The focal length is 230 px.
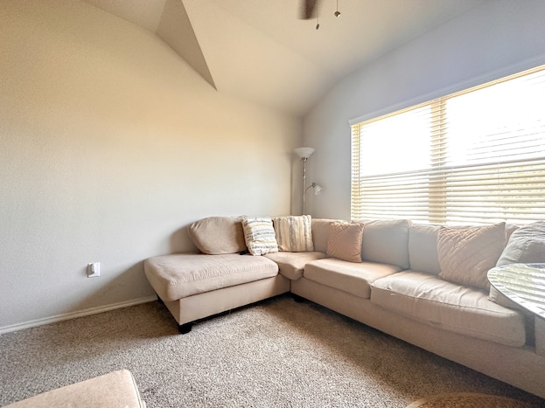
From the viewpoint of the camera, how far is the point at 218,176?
2883 mm

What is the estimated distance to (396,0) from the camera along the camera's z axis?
2.03 meters

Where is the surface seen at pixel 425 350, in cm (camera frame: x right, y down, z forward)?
(106, 102, 155)

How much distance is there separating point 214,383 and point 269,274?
1.06m

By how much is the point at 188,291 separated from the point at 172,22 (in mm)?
2530

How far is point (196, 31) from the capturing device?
7.31 feet

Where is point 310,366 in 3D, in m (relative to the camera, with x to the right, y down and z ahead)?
(0.24, 1.02, 1.40)

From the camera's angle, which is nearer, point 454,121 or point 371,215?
point 454,121

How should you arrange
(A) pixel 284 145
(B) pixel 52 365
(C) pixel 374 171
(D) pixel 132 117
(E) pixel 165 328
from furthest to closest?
1. (A) pixel 284 145
2. (C) pixel 374 171
3. (D) pixel 132 117
4. (E) pixel 165 328
5. (B) pixel 52 365

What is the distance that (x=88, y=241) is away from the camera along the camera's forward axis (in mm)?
2083

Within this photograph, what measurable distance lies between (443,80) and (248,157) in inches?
89.9

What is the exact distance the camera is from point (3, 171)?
69.8 inches

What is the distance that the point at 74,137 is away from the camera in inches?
80.2

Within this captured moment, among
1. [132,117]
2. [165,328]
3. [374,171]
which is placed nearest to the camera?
[165,328]

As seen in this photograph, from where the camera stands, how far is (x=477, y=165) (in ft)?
6.60

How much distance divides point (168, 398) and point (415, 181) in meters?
2.75

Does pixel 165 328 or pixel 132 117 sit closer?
pixel 165 328

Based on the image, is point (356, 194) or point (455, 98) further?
point (356, 194)

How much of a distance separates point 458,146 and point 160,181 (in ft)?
9.90

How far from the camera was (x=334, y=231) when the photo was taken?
8.35 ft

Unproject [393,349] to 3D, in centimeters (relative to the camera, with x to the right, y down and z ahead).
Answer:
(84, 102, 156)

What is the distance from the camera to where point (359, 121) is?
2897mm

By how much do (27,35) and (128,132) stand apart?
0.95 meters
